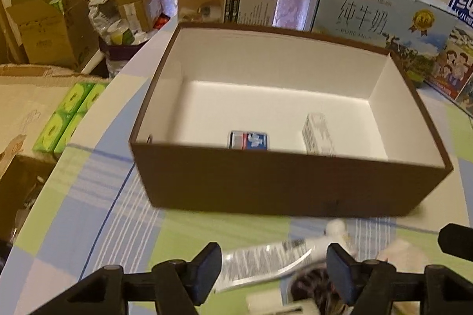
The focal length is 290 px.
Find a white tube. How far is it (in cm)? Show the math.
Position in the image: (249, 265)
Edge pixels: (276, 242), (286, 275)
Apparent size = sqrt((286 - 276)^2 + (275 - 242)^2) = 34 px
Actual size: about 3.9 cm
Depth = focal length * actual size / apparent size = 290 * 3.9 / 34 = 33.3 cm
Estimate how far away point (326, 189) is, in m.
0.31
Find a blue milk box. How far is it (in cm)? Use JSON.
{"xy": [373, 8], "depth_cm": 44.0}
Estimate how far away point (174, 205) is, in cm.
32.8
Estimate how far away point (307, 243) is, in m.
0.32
